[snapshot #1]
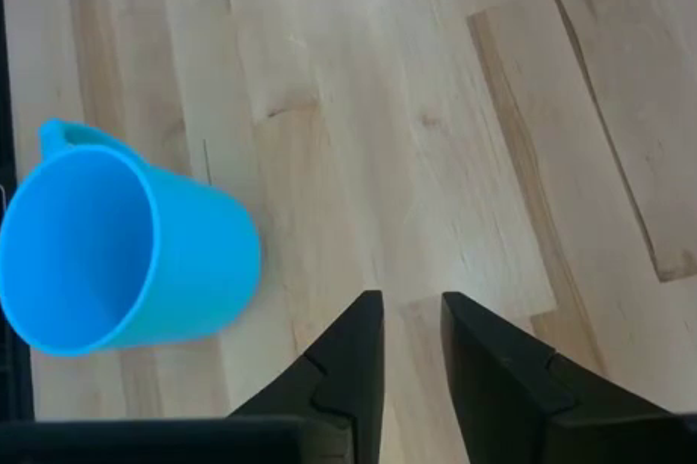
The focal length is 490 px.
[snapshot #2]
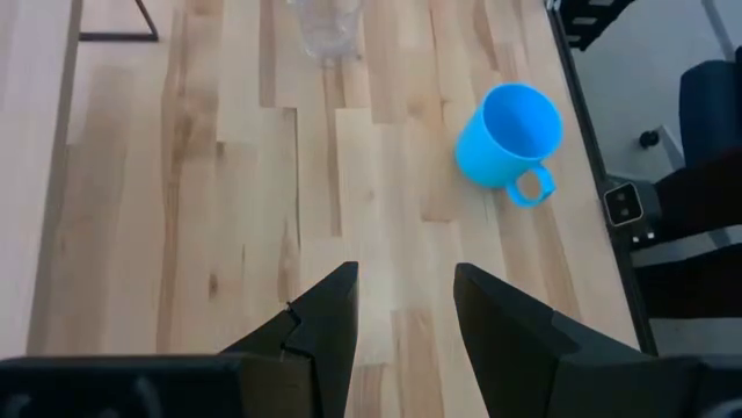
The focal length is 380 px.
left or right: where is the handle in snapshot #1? left
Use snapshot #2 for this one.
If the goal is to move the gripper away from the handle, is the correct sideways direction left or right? left
